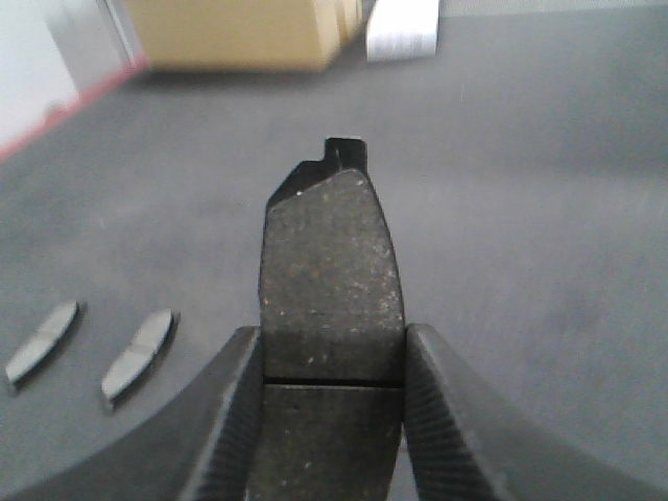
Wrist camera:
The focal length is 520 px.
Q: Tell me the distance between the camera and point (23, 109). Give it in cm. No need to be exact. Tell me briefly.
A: 106 cm or so.
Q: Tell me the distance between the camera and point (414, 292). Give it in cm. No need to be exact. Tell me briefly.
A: 53 cm or so.
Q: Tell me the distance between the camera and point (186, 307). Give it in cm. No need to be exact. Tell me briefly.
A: 56 cm or so.
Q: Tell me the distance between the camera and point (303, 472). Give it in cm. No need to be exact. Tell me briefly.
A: 11 cm or so.
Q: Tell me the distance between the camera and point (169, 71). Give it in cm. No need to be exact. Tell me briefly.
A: 120 cm or so.
